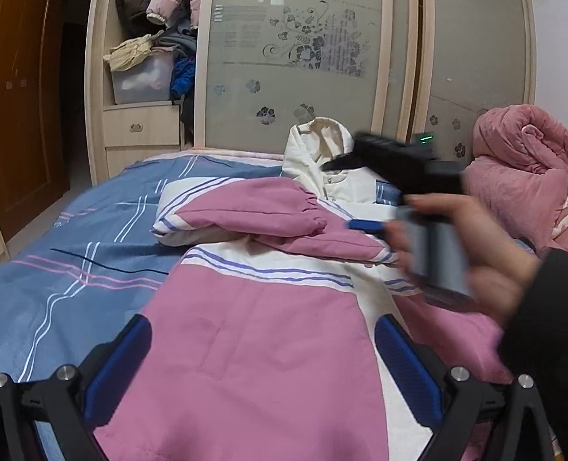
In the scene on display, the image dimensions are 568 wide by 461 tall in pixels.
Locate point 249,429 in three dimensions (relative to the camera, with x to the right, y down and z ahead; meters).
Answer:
(-0.023, 0.154, 0.169)

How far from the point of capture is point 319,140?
74.5cm

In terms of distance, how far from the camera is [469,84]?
976mm

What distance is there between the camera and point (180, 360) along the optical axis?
8.24 inches

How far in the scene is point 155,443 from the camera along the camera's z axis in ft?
0.437

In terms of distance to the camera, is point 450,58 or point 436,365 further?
point 450,58

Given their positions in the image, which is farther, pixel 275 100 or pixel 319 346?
pixel 275 100

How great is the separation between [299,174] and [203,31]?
0.805 m

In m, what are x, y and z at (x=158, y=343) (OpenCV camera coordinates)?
(-0.114, 0.104, 0.216)

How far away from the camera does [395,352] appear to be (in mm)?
93

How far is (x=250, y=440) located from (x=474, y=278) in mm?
207

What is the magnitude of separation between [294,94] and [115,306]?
104.2cm

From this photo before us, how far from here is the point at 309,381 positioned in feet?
0.717

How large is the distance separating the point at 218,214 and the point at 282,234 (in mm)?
104

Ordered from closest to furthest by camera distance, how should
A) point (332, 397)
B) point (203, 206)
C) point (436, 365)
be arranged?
point (436, 365)
point (332, 397)
point (203, 206)

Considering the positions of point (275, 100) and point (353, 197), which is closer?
point (353, 197)

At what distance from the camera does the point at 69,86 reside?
62.86 inches

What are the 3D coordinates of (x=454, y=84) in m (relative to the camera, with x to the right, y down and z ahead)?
(0.835, -0.701, 0.989)

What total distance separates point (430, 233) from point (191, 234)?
1.027ft

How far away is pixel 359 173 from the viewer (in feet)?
2.146

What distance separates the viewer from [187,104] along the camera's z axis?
41.76 inches

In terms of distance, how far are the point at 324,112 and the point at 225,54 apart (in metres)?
0.486

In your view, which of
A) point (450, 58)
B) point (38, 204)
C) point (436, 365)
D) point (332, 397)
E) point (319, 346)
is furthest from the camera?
point (38, 204)
